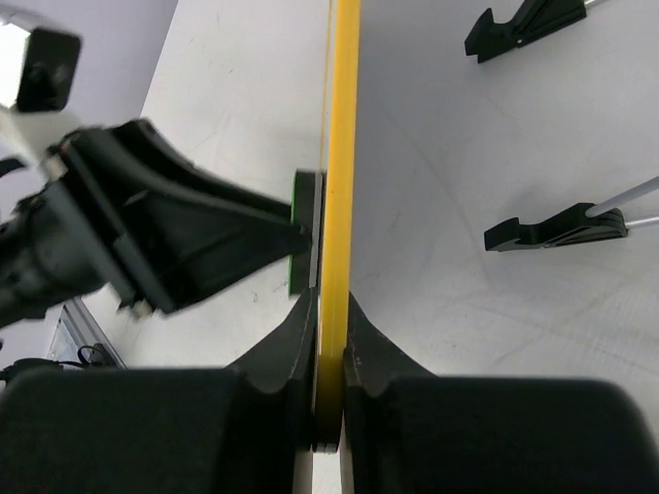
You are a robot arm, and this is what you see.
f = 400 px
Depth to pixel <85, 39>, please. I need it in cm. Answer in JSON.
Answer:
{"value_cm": 67.8}
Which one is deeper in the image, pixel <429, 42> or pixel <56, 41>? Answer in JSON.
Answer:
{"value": "pixel <429, 42>"}
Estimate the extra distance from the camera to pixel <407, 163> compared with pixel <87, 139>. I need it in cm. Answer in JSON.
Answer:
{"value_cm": 15.1}
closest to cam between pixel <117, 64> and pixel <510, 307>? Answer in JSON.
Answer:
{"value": "pixel <510, 307>"}
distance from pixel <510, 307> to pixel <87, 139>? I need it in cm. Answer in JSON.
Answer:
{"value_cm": 25.3}
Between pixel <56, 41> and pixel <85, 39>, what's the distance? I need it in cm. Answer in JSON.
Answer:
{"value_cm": 62.3}
